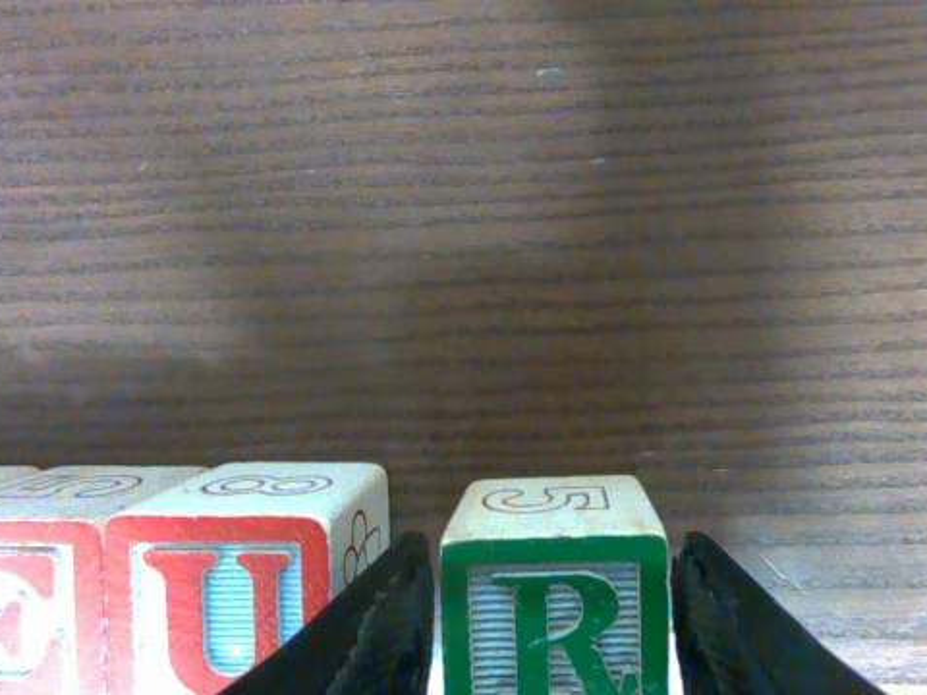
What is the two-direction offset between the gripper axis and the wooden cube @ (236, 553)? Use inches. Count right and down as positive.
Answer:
(-1.5, -0.5)
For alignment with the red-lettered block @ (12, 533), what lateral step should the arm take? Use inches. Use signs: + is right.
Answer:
-2.7
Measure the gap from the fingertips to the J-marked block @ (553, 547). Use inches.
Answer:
0.8
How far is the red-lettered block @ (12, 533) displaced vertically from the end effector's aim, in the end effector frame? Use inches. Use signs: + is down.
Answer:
-0.6
